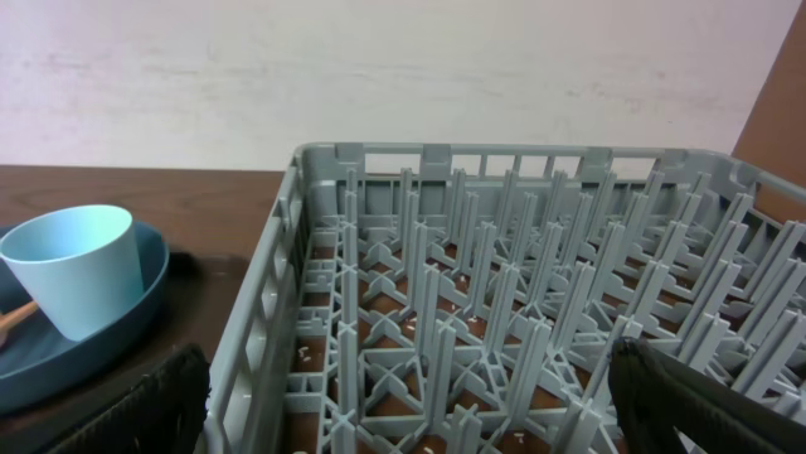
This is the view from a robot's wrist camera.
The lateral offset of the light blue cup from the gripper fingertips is 21.7 cm left.
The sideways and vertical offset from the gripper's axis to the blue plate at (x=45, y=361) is 20.5 cm left and 9.8 cm down.
